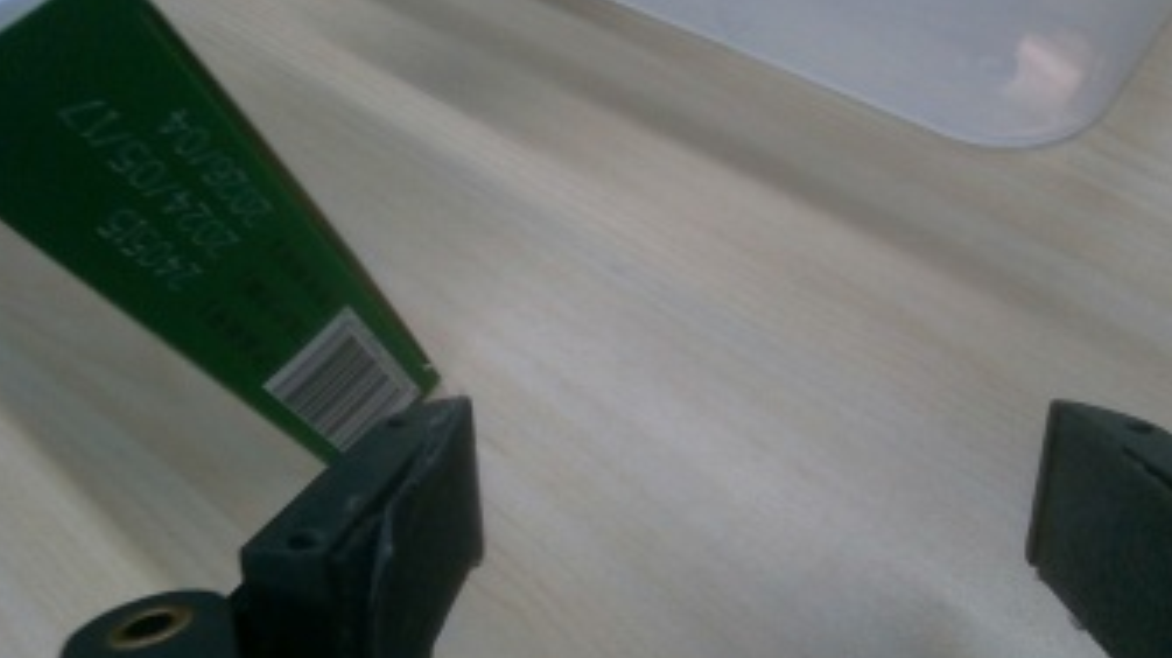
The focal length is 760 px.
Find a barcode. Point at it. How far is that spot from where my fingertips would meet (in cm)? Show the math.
Where the fingertips would meet: pixel (744, 432), depth: about 11.2 cm
Barcode: pixel (344, 383), depth: about 13.6 cm
Ahead = object depth - fingertip depth = 13.6 - 11.2 = 2.4 cm
Right of the fingertips: about -7.0 cm
Down from the fingertips: about -0.7 cm
Distance = sqrt(ahead^2 + right^2 + down^2) = sqrt(2.4^2 + (-7.0)^2 + (-0.7)^2) = 7.4 cm
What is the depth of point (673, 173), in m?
0.185
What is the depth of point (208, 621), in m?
0.060
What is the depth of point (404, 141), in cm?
19.6
